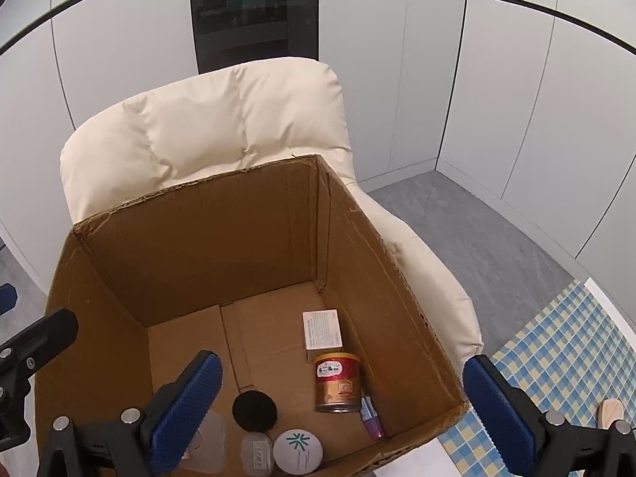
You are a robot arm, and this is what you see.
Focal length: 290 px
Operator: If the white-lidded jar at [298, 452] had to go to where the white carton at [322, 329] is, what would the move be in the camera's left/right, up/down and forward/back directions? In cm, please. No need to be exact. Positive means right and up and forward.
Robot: (+3, +13, +7)
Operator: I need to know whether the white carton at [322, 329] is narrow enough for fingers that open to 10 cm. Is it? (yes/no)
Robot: yes
